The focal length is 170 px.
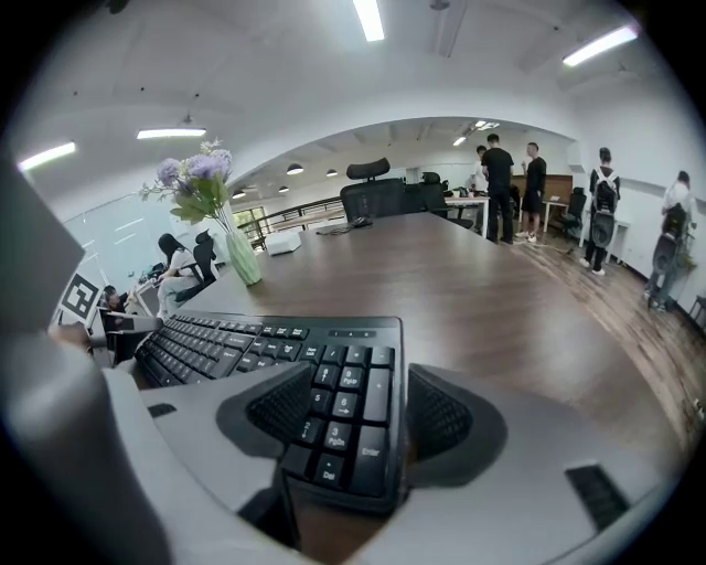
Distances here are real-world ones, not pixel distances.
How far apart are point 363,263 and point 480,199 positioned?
2660 mm

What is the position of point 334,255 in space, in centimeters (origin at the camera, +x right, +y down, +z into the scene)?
(-5.4, -7.1, 43.0)

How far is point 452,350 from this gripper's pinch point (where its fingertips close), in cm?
9.9

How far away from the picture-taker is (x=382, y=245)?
0.438 meters

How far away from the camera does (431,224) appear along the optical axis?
581 mm

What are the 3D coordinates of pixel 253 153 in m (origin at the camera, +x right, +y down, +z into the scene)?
(-2.218, -2.790, 2.726)

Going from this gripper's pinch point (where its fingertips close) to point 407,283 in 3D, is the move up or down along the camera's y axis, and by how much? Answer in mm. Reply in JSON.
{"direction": "up", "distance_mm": 52}

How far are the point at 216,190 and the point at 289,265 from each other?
0.821 ft

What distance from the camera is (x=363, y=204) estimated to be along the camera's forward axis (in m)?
1.280

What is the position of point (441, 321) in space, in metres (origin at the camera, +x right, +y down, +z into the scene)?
(0.093, 0.042, 0.165)

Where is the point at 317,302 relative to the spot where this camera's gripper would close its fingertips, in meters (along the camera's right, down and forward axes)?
(-0.051, -0.022, 0.140)

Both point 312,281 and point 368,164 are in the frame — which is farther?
point 368,164

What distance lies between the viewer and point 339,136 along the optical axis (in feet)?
7.959

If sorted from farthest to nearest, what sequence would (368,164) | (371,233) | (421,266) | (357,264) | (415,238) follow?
(368,164) > (371,233) > (415,238) > (357,264) > (421,266)

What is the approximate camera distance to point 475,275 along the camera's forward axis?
22.7cm

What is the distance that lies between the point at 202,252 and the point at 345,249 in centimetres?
223.9

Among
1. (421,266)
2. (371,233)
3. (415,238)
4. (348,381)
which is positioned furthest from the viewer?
(371,233)

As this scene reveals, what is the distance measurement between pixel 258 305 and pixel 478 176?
3712 mm

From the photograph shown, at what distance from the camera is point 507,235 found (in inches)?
78.54

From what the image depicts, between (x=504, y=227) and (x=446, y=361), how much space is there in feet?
10.035

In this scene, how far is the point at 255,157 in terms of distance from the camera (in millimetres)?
2754

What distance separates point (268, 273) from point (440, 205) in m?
2.413

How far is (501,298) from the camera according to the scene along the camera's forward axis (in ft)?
0.559

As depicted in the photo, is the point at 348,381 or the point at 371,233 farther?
the point at 371,233

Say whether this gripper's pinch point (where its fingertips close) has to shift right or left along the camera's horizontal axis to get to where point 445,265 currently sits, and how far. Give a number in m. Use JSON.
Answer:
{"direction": "right", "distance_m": 0.168}

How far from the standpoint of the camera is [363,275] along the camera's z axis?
0.301 metres

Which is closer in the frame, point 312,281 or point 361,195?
point 312,281
